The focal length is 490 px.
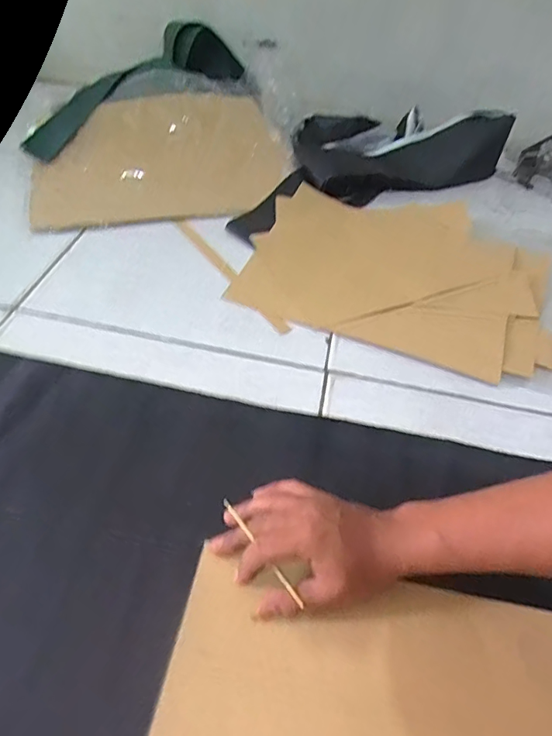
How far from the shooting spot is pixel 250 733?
1.159 feet

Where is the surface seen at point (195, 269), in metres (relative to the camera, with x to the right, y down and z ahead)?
(-0.114, -0.139, 0.692)

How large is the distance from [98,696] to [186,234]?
584 mm

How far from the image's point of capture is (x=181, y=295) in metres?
0.65

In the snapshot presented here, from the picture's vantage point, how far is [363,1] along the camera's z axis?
0.96 metres

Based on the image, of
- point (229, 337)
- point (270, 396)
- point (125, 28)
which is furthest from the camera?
point (125, 28)

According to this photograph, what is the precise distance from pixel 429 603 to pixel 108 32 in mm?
1215

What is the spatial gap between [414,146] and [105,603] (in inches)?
36.75

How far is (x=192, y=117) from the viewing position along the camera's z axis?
0.87m

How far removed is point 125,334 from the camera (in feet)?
1.97

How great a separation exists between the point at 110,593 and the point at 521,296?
61.9cm

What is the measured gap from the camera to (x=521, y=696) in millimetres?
366

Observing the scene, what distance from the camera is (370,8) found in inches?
37.77

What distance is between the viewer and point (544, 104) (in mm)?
967

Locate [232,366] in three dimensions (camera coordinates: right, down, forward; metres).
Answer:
(-0.051, -0.001, 0.581)

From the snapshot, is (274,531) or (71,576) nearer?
(274,531)

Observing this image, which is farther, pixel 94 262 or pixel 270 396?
pixel 94 262

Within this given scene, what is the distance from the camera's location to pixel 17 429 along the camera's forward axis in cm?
48.8

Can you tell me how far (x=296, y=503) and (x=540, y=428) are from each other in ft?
1.05

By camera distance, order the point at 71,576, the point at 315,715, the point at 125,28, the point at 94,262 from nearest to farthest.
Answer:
the point at 315,715
the point at 71,576
the point at 94,262
the point at 125,28

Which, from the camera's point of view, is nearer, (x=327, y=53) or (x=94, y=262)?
(x=94, y=262)

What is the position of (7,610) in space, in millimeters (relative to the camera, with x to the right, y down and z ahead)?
(-228, 206, 415)

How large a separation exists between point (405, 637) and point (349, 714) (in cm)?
7.0
